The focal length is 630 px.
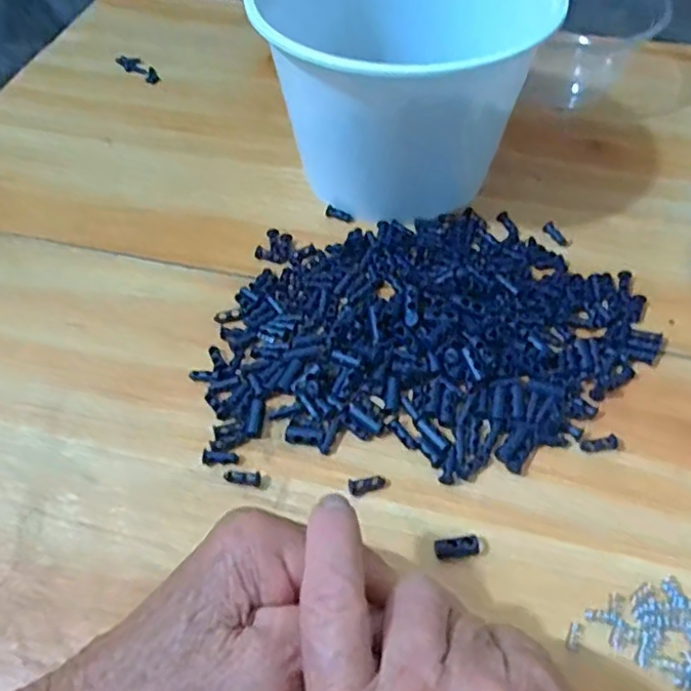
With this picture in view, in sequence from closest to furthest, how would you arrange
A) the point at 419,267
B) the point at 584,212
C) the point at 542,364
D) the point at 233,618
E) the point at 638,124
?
the point at 233,618
the point at 542,364
the point at 419,267
the point at 584,212
the point at 638,124

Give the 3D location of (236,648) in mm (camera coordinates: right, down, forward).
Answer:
(-32, 89, 187)

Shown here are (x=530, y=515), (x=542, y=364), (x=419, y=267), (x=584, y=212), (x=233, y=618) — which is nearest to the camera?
(x=233, y=618)

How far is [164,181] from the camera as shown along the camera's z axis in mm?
471

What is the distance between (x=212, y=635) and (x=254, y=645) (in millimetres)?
13

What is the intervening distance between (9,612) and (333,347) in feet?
0.60

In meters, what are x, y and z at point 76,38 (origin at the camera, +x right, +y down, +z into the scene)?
(-0.240, -0.273, 0.565)

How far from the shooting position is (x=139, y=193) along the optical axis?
0.46 metres

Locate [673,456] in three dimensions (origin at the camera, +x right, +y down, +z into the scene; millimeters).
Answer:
(152, 52, 294)

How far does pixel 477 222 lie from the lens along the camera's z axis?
385 millimetres

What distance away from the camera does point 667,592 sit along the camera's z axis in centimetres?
25.6

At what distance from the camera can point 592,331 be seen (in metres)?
0.33

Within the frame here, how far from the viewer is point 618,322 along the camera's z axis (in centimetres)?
33.8

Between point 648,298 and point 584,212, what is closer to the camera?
point 648,298

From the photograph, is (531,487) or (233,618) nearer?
(233,618)

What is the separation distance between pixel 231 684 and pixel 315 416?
14.0 centimetres

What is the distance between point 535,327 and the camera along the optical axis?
331 millimetres

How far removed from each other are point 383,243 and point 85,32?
1.301 ft

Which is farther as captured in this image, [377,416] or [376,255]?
[376,255]

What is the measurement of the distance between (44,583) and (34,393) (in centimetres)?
9.8

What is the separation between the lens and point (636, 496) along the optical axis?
0.928 ft

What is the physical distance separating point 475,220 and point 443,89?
94 mm

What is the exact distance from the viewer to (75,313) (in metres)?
0.36
